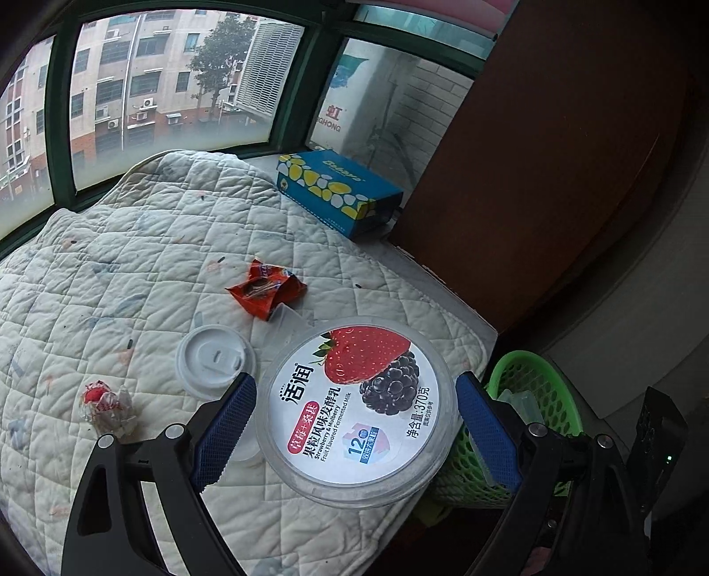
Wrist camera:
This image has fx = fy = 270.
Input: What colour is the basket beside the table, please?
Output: The basket is bright green.
Input: How far back from the lens is the blue tissue box at pixel (337, 191) in mm? Digits only.
Output: 449
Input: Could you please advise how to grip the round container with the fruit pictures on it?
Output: Please hold it gently by its opposite sides, without squeezing hard, so the thin plastic isn't crushed.
Input: Does the white cup lid at pixel (215, 361) appear closer to the camera than the crumpled red wrapper at pixel (266, 293) in this picture?
Output: Yes.
Input: Depth comparison between pixel (334, 460) and pixel (275, 515): which is farther?
Output: pixel (275, 515)
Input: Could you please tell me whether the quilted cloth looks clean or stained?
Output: Stained with small marks
